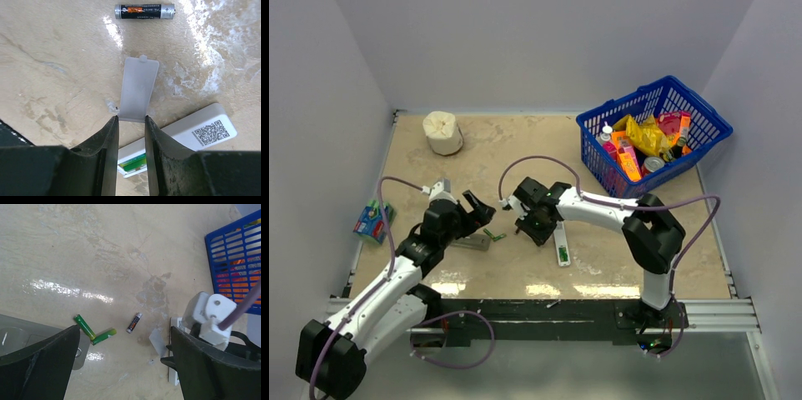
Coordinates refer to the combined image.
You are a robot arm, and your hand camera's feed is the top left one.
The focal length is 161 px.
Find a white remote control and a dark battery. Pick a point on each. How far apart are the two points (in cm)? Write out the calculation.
White remote control: at (191, 130), depth ≈ 15.6 cm
Dark battery: at (145, 11), depth ≈ 11.2 cm
Offset across the image ≈ 10.4 cm
Depth offset = 15.6 − 11.2 = 4.4 cm
Total distance = √(offset across the image² + depth offset²) = √(10.4² + 4.4²) = 11.3 cm
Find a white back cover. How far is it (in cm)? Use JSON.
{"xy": [138, 90], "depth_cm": 12.3}
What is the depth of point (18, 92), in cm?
17.4
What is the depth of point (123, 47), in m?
0.14
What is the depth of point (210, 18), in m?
0.12
